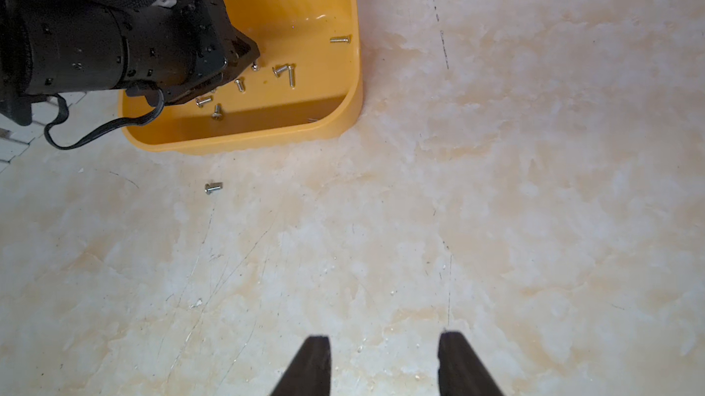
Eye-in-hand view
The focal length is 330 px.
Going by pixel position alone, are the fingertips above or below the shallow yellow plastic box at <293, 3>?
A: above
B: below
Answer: B: below
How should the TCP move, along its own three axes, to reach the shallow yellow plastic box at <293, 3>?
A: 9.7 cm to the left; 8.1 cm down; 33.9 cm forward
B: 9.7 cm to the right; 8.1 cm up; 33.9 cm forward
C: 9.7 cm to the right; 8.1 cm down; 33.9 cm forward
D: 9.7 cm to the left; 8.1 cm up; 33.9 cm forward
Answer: D: 9.7 cm to the left; 8.1 cm up; 33.9 cm forward
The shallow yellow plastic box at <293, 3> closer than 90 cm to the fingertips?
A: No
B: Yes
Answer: B: Yes
